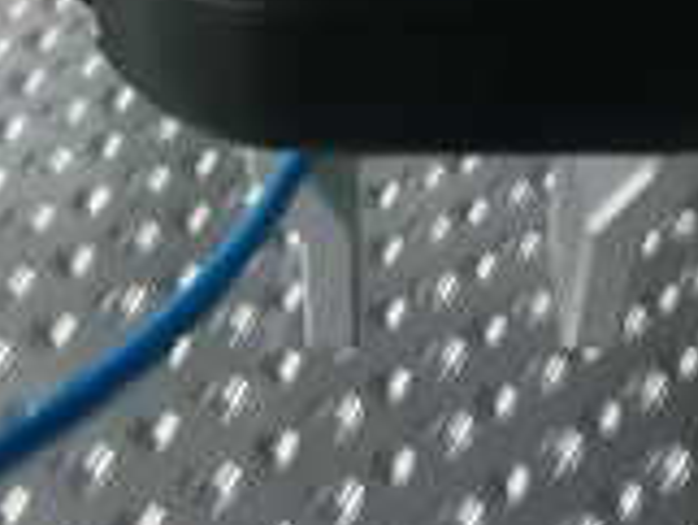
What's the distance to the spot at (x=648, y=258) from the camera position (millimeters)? 287 millimeters
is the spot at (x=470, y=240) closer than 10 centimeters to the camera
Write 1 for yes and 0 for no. 0
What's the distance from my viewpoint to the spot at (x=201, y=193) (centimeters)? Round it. 27 centimeters
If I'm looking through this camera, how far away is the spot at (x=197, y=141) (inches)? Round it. 11 inches
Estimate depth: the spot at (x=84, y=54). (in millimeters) 304 millimeters
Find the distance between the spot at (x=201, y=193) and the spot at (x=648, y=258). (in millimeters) 98 millimeters
